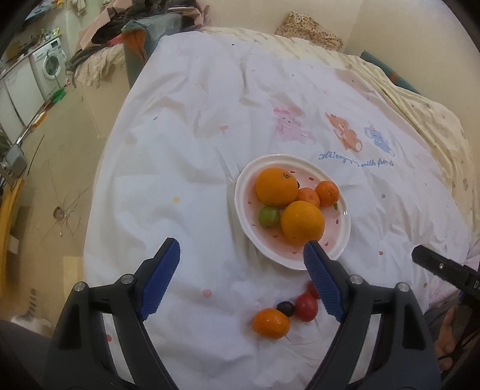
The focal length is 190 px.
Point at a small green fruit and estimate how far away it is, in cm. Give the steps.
Position in the image: (268, 216)
Endpoints: (268, 227), (270, 206)
Apparent span = √((270 − 268)² + (227 − 206)²) = 21 px
Actual span ≈ 2.9 cm
Depth = focal length × actual span ÷ apparent span = 190 × 2.9 ÷ 21 = 26.2 cm
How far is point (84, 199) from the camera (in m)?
0.680
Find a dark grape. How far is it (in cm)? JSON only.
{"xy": [285, 308], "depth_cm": 19.3}
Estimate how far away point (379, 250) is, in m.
0.262
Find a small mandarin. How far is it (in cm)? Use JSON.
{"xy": [270, 323], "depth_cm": 16.1}
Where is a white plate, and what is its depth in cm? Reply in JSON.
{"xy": [342, 236], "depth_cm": 25.4}
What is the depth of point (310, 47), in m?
0.833
